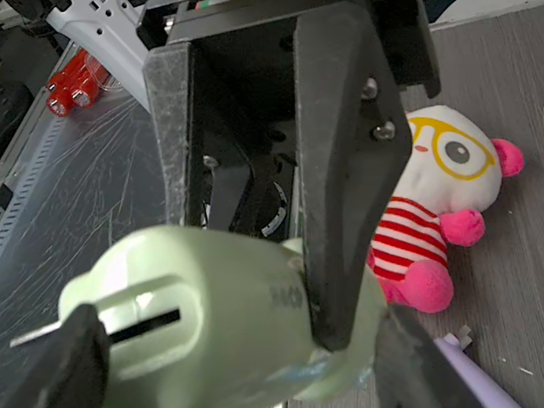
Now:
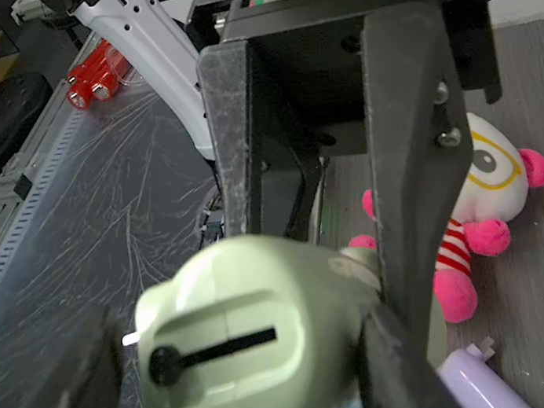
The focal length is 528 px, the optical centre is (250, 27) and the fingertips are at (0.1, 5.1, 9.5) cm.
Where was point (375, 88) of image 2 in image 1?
[304, 85]
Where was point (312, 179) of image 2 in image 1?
[262, 175]
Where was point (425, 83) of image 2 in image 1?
[351, 80]
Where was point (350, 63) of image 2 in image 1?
[288, 61]
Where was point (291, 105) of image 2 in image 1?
[240, 103]
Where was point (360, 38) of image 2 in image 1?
[293, 38]
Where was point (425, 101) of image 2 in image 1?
[351, 97]
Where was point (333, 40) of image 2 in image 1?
[272, 40]
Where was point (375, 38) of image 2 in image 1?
[305, 38]
